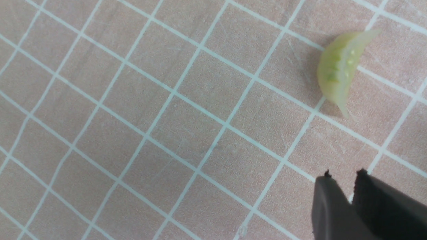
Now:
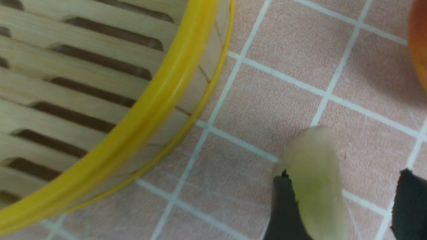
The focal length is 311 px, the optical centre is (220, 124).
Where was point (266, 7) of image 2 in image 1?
out of view
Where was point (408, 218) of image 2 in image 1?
on the gripper
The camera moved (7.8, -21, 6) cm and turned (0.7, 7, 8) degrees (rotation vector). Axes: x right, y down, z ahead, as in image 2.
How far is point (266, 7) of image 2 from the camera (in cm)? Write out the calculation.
Match in image 1: out of view, so can't triangulate
Depth ~ 18.3 cm
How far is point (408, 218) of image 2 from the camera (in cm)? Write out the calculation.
Match in image 1: it moves with the camera, so can't triangulate
Depth ~ 9.7 cm
